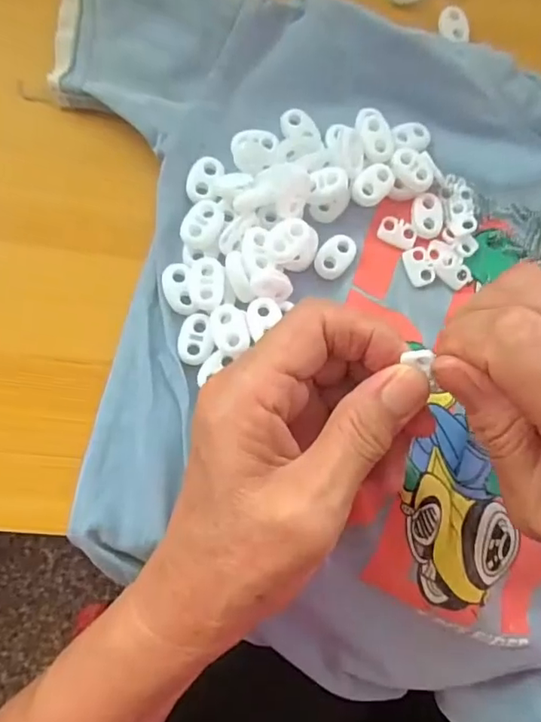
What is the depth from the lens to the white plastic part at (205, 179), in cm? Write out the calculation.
Opposite edges: (205, 156), (205, 199)
Physical size across the view ≈ 2.0 cm
Apparent size = 199 - 156 = 43 px
Focal length ≈ 550 px
Distance = focal length × physical size / apparent size = 550 × 2.0 / 43 = 25.6 cm
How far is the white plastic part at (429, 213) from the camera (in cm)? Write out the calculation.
Opposite edges: (428, 192), (428, 239)
Physical size across the view ≈ 2.3 cm
Apparent size = 239 - 192 = 47 px
Distance = focal length × physical size / apparent size = 550 × 2.3 / 47 = 26.9 cm
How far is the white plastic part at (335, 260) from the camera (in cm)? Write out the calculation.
Opposite edges: (350, 237), (319, 275)
Physical size across the view ≈ 2.3 cm
Apparent size = √((350 - 319)² + (275 - 237)²) = 49 px
Distance = focal length × physical size / apparent size = 550 × 2.3 / 49 = 25.8 cm
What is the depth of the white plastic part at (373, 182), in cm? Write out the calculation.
Opposite edges: (354, 201), (389, 167)
Physical size across the view ≈ 2.3 cm
Apparent size = √((389 - 354)² + (201 - 167)²) = 49 px
Distance = focal length × physical size / apparent size = 550 × 2.3 / 49 = 25.8 cm
